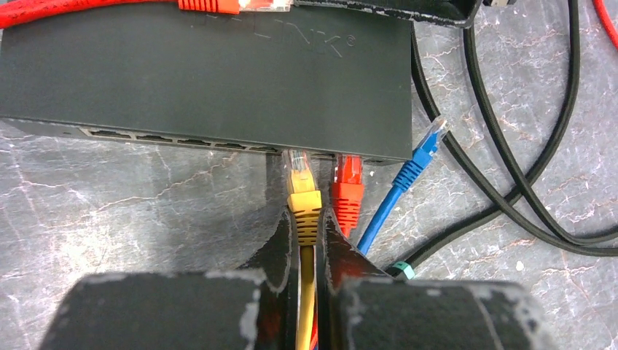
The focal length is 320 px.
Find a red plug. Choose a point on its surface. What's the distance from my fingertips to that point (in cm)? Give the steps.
Where the fingertips would meet: pixel (309, 215), depth ≈ 14.9 cm
Red plug: pixel (348, 189), depth ≈ 14.8 cm
Ahead = object depth - fingertip depth = 14.8 - 14.9 = -0.1 cm
Right of the fingertips ≈ 1.8 cm
Down from the fingertips ≈ -1.2 cm
Distance = √(ahead² + right² + down²) = √((-0.1)² + 1.8² + (-1.2)²) = 2.2 cm
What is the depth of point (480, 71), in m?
0.22
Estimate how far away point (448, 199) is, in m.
0.20
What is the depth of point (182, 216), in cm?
13.5
